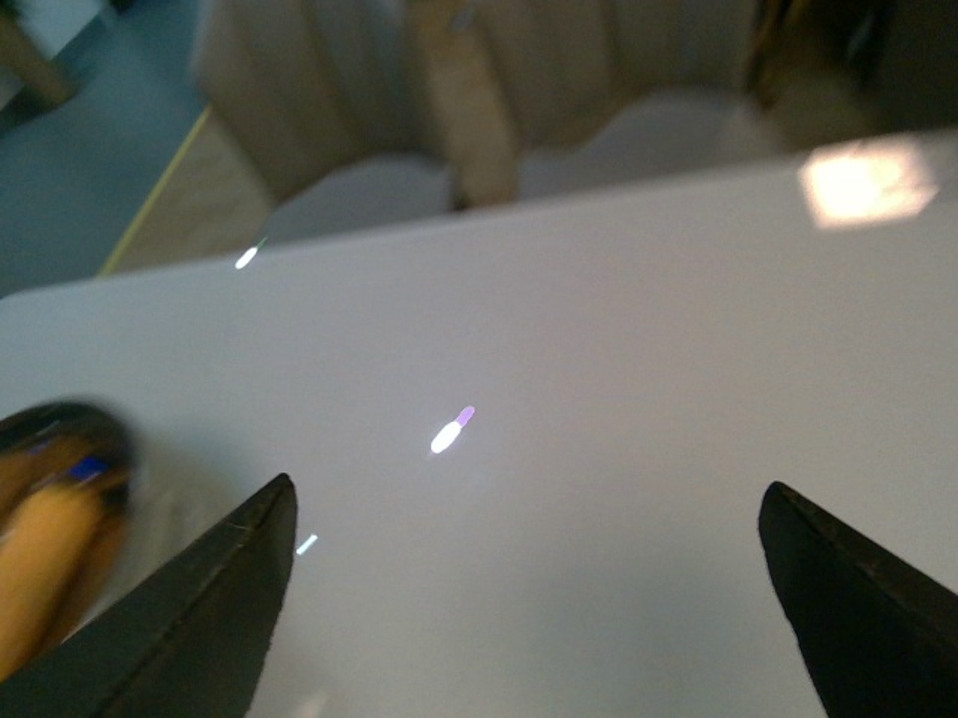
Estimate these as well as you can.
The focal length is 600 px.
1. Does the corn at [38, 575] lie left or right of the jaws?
Left
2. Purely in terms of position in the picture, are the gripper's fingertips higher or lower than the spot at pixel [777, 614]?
Higher
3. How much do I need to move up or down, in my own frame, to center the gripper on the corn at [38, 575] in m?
0.256 m down
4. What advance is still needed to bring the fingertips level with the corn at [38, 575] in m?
Roughly 0.200 m
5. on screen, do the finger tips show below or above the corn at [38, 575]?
Above
